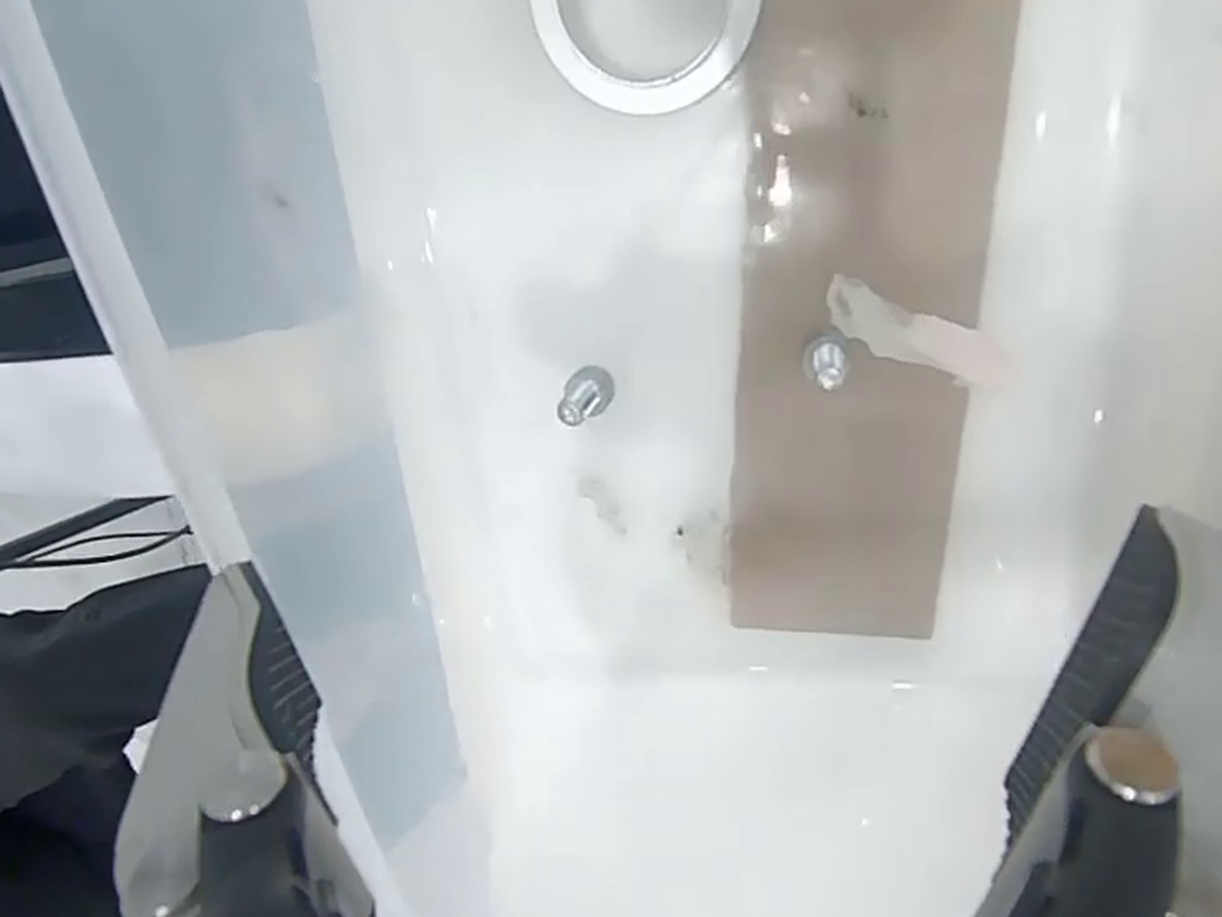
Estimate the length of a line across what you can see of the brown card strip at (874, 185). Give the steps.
Physical size ≈ 5.8 cm
Edge pixels: (749, 183), (995, 187)
Size in pixels = sqrt((995 - 749)^2 + (187 - 183)^2) = 246 px
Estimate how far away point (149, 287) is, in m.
0.13
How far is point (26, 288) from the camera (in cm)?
62.4
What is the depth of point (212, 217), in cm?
15.3
